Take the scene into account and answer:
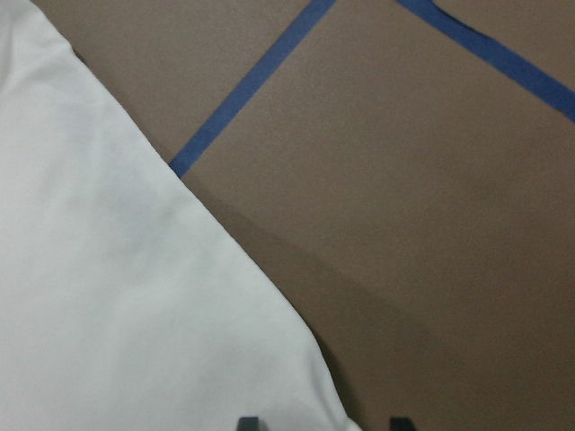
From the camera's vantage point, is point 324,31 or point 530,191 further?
point 324,31

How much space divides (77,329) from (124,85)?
12.7cm

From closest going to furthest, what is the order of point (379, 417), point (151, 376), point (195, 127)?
point (379, 417), point (151, 376), point (195, 127)

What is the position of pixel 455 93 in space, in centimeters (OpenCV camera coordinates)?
(7.2, -5.2, 17.9)

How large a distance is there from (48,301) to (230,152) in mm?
115

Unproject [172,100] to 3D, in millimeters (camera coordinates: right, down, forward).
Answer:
(-59, -59, 213)

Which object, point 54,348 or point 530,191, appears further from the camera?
point 54,348

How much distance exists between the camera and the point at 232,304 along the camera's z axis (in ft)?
0.590

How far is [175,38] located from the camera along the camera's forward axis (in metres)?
0.218

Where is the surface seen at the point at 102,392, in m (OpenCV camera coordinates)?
(-0.085, 0.082, 0.190)

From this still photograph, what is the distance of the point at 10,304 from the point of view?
20.9 centimetres

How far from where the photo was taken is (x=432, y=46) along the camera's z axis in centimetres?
18.5

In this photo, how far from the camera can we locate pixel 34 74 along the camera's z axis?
0.763ft

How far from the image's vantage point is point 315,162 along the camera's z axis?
19.0 cm

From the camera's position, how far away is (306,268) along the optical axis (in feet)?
0.599

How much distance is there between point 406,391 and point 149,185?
0.485ft

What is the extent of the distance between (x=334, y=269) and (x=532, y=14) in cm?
13.8

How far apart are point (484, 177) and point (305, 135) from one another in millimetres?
79

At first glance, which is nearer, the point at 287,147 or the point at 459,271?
the point at 459,271

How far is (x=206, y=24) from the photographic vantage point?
0.705 feet

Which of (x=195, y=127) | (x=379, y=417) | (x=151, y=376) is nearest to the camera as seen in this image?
(x=379, y=417)

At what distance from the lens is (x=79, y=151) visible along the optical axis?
215 mm

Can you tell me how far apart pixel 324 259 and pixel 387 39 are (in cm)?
10.5
